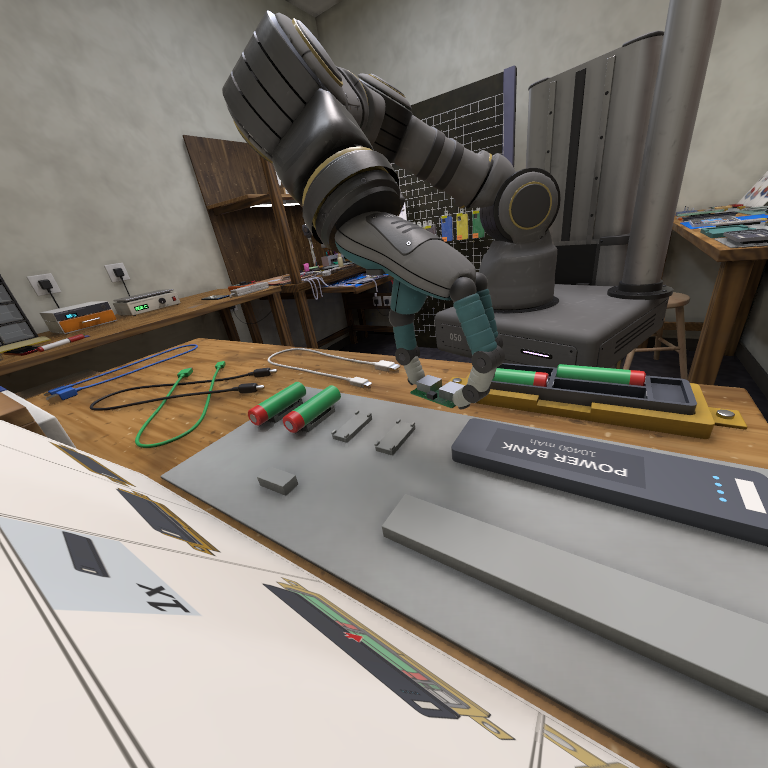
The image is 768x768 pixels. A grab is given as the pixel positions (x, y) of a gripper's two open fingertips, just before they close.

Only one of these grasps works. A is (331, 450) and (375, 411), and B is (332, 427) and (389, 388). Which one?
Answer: A

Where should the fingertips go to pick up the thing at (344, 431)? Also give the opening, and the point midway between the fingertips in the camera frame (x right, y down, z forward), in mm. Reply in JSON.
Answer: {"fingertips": [[321, 454], [380, 407]], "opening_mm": 81, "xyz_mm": [-28, 41, 300]}

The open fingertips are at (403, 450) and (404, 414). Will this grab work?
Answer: No

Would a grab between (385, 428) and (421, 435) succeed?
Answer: Yes

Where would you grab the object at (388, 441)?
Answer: [[385, 471], [404, 413]]

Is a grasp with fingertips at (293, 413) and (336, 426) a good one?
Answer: Yes

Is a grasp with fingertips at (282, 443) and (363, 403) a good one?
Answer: No

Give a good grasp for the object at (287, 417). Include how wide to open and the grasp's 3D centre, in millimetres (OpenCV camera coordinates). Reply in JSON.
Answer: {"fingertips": [[276, 439], [351, 398]], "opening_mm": 88, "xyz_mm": [-65, 32, 321]}

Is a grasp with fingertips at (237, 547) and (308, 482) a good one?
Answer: No

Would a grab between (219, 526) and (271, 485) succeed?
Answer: No

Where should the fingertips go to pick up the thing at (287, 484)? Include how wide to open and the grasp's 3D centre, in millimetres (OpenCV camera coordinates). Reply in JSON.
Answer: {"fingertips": [[260, 501], [295, 469]], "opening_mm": 36, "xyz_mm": [-78, 75, 245]}

